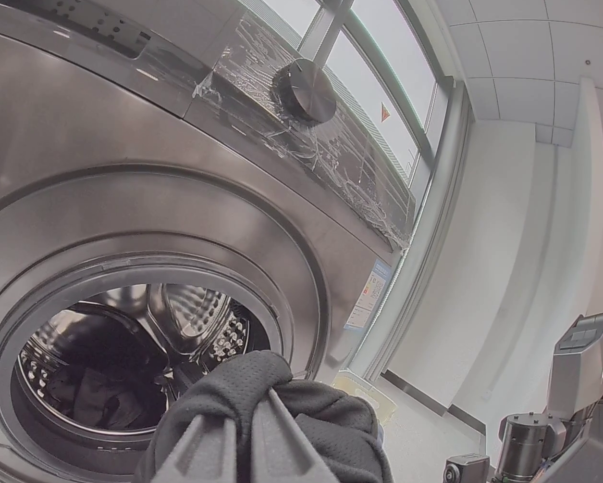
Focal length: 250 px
<question>What's the depth of the surface at (50,347) in this frame, in mm?</question>
<answer>304 mm</answer>
<question>Can you tell if the surface at (184,104) is closer to the camera than the surface at (265,400)?</question>
<answer>no</answer>
<question>So how far away from us is the surface at (247,230) in this picture, in mm?</question>
<answer>215 mm</answer>
